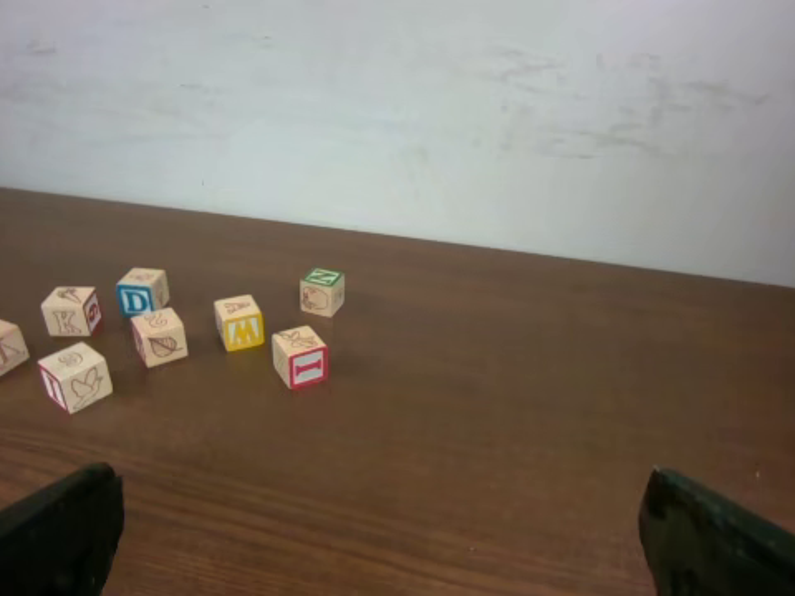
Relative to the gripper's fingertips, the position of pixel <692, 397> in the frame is higher.
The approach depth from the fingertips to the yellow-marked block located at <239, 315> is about 0.294 m.
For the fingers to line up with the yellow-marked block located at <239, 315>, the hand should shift 0.109 m left.
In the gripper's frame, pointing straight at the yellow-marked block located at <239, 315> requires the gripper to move down.
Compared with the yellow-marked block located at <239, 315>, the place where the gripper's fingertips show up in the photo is lower.
